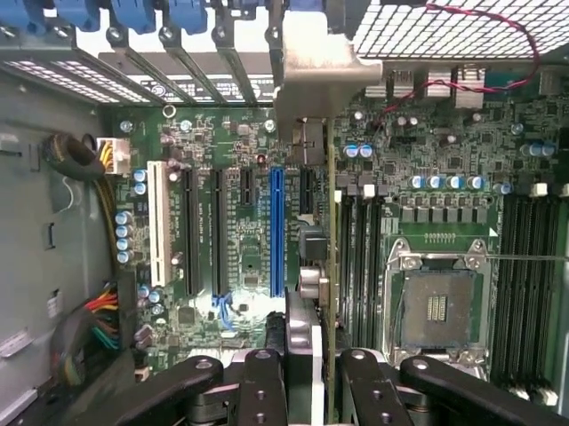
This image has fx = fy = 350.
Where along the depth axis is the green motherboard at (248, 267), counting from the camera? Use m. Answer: 0.252 m
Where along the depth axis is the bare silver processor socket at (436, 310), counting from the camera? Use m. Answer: 0.253 m
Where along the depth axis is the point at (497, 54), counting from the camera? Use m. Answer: 0.192 m
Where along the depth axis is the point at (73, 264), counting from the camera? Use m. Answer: 0.212 m
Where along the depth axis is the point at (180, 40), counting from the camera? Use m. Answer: 0.134 m
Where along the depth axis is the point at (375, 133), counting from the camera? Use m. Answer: 0.237 m
